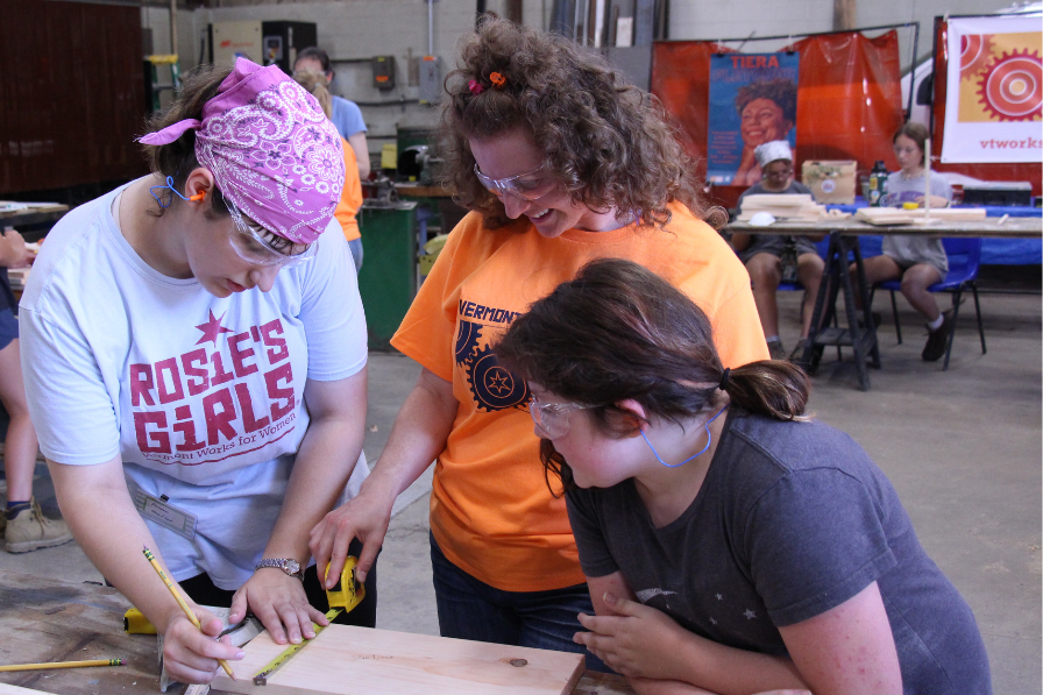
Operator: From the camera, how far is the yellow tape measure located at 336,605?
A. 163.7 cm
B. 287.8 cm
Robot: A.
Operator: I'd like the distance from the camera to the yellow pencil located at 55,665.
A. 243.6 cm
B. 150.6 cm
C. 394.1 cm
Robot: B.
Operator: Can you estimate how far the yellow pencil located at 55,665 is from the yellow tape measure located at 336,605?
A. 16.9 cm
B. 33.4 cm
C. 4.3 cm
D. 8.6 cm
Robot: B.
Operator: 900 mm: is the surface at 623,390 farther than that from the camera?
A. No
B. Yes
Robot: B.
